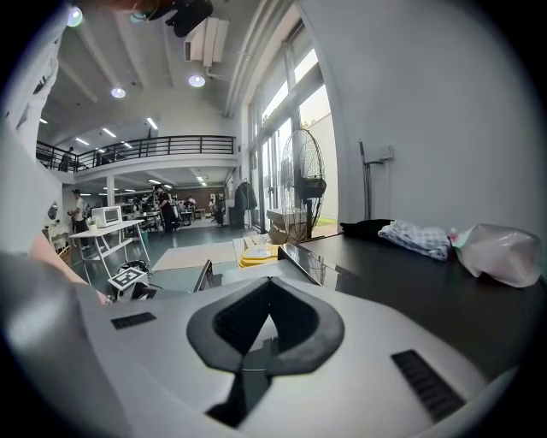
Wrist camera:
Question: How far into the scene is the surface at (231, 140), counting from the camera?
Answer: 5.22 m

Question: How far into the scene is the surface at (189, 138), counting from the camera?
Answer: 4.50 m

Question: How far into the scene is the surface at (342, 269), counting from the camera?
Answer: 0.21 m

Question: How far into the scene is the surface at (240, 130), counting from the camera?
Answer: 4.42 m

